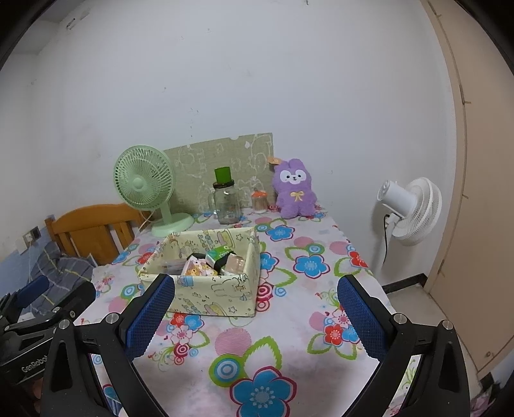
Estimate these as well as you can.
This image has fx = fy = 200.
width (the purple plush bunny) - 11.7 centimeters
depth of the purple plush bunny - 61.8 centimeters
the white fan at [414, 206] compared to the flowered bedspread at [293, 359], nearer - the flowered bedspread
